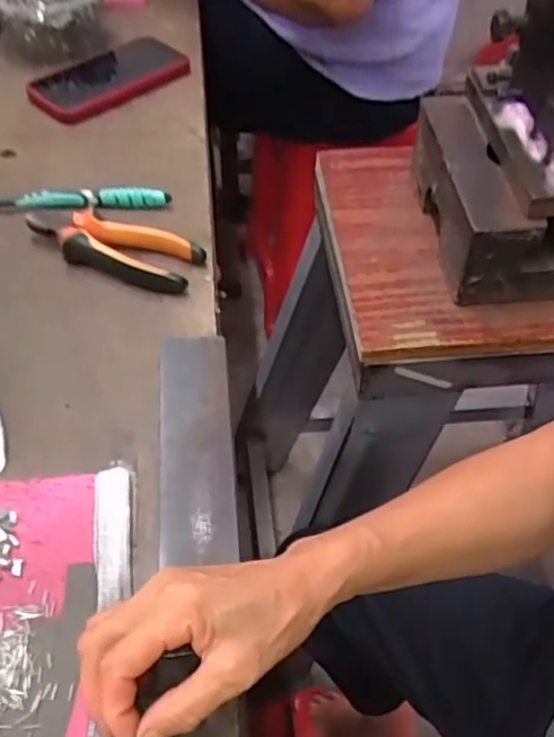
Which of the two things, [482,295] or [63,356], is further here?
[482,295]

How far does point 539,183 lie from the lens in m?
0.569

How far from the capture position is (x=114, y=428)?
19.03 inches

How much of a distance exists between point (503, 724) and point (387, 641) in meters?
0.129

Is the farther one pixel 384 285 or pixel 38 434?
pixel 384 285

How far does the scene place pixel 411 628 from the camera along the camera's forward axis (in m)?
0.574

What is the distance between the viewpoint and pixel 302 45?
108.2 cm

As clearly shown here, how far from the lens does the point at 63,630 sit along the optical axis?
0.370m

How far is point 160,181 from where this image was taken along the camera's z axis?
2.363 feet

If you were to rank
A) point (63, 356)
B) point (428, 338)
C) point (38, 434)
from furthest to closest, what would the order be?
1. point (428, 338)
2. point (63, 356)
3. point (38, 434)

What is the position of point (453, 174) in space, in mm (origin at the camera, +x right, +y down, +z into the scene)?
(154, -165, 610)

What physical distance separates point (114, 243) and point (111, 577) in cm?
30.5

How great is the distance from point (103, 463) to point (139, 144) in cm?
38.3

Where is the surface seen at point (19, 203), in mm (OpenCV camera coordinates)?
(-224, -139, 640)

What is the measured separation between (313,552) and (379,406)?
0.984 feet

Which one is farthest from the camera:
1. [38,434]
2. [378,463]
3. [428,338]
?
[378,463]

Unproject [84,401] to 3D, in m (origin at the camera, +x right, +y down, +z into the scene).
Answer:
(-0.140, 0.027, 0.503)

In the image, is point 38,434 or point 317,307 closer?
point 38,434

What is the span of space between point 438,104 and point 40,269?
15.58 inches

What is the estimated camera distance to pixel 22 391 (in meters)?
0.505

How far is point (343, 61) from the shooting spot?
3.576 feet

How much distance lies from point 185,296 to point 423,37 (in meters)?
0.756

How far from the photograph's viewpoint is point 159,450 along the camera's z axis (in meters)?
0.465
